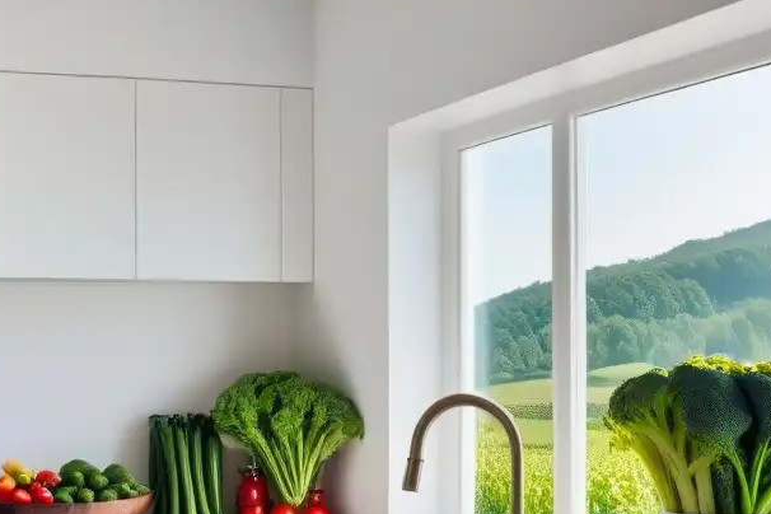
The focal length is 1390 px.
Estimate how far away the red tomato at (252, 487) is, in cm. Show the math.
Edges: (251, 466), (251, 507)
Actual size ≈ 10.9 cm
Size in pixels = 507 − 466 = 41 px
Depth = focal length × actual size ÷ size in pixels = 1390 × 10.9 ÷ 41 = 369.5 cm
